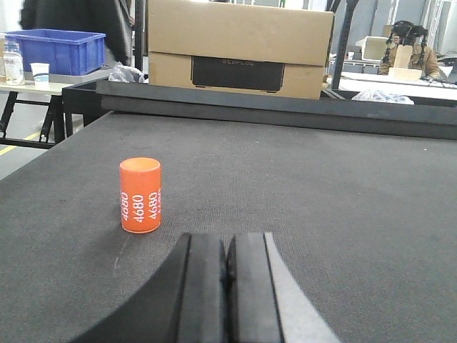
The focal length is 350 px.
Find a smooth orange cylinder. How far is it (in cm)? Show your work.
Location: (140, 171)
Opposite edges: (140, 157), (140, 233)
Span in the image = 233 − 157 = 76 px
Actual span ≈ 8.8 cm
Depth = focal length × actual span / span in the image = 350 × 8.8 / 76 = 40.5 cm
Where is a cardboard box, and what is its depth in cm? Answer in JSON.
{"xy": [208, 46], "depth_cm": 89.3}
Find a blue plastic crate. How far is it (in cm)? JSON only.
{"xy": [73, 53], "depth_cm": 145.1}
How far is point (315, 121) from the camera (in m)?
0.933
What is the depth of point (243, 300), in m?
0.080
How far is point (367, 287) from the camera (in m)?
0.361
